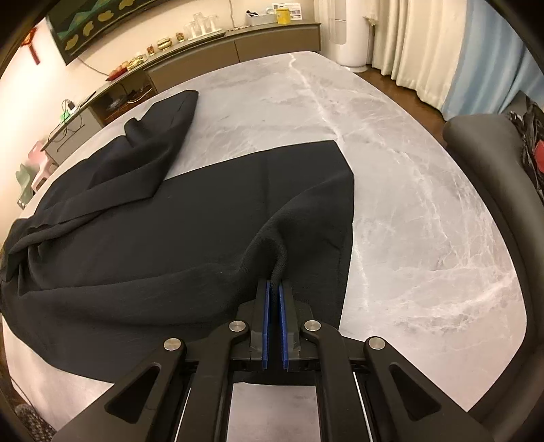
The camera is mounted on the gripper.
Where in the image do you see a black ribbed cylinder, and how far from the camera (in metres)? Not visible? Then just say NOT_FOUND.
NOT_FOUND
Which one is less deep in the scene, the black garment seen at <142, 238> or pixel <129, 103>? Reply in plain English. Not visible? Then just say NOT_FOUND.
The black garment seen at <142, 238>, by the look of it.
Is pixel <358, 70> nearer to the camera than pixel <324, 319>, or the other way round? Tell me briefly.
Looks like pixel <324, 319>.
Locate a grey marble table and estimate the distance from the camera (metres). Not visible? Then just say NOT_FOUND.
<408, 203>, 0.16 metres
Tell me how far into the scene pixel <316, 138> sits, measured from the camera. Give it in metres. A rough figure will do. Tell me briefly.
Estimated at 0.20 metres.
